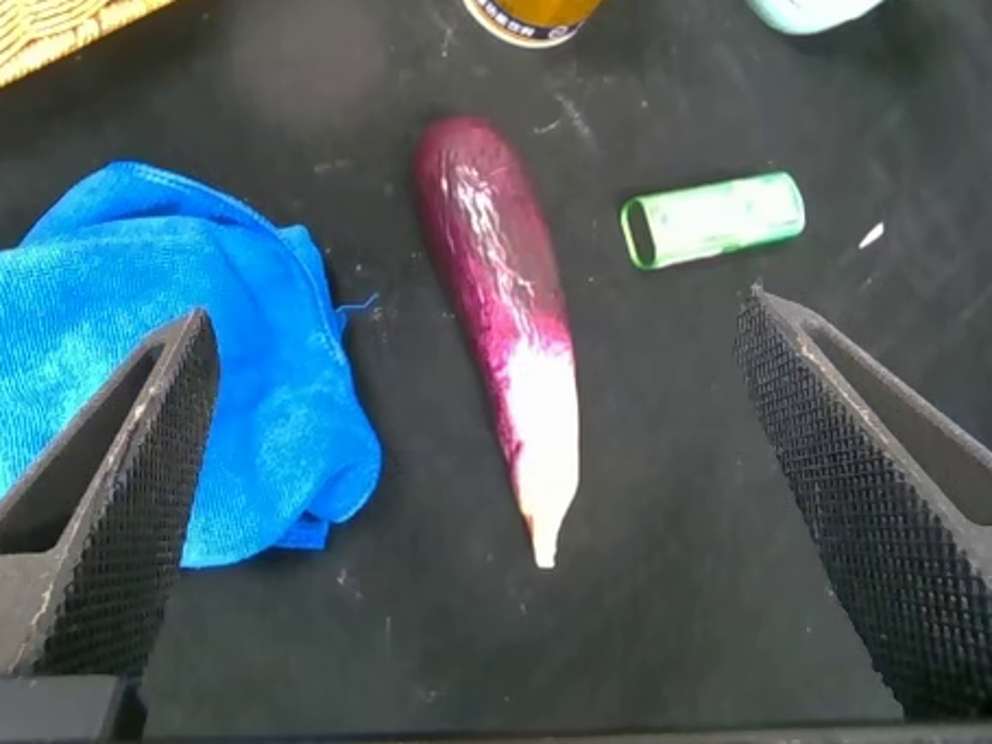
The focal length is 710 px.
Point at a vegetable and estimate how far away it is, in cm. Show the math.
Location: (485, 228)
Opposite edges: (447, 120), (575, 494)
Apparent size = √((575 - 447)² + (494 - 120)²) = 395 px
Actual size ≈ 14.9 cm
Depth = focal length · actual size / apparent size = 710 · 14.9 / 395 = 26.8 cm
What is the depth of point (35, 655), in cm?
6.5
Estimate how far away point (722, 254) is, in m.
0.324
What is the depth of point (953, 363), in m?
0.349
